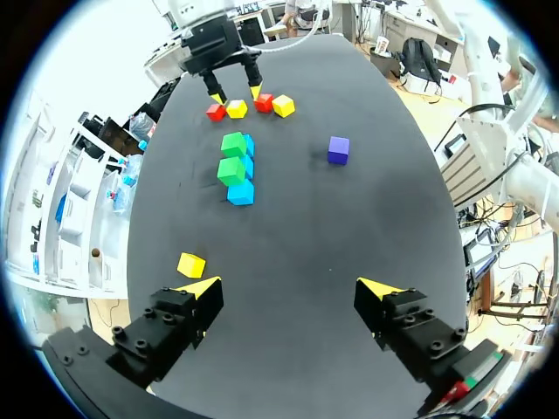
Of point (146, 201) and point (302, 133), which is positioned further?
point (146, 201)

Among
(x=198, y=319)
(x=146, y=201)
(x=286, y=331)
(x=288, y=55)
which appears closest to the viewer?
(x=198, y=319)

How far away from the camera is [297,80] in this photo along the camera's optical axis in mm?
361

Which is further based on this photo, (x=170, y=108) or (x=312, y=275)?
(x=170, y=108)

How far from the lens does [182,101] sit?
17.38 inches

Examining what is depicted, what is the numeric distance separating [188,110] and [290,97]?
0.995 ft

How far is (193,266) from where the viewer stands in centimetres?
24.0

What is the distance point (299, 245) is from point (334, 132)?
0.20 meters

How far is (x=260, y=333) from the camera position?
223mm

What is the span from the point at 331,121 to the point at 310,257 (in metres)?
0.24

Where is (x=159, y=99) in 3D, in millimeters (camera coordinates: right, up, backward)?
(-1688, 1494, -1625)

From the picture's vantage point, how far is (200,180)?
31.8cm

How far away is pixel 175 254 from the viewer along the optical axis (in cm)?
28.3

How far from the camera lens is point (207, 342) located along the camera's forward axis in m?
0.23

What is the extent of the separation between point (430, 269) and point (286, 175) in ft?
0.89

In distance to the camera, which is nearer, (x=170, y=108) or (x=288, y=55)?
(x=288, y=55)

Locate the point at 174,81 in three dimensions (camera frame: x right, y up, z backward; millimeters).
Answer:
(-1611, 1872, -1724)

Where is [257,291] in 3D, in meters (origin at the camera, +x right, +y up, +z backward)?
(-0.043, -0.111, -0.242)

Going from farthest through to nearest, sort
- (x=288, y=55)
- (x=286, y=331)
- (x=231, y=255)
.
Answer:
(x=288, y=55) → (x=231, y=255) → (x=286, y=331)

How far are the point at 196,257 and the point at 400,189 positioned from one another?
0.34m

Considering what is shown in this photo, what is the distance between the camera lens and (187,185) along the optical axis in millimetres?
322

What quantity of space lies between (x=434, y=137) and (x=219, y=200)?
160.5cm

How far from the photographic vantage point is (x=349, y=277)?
22.6 centimetres
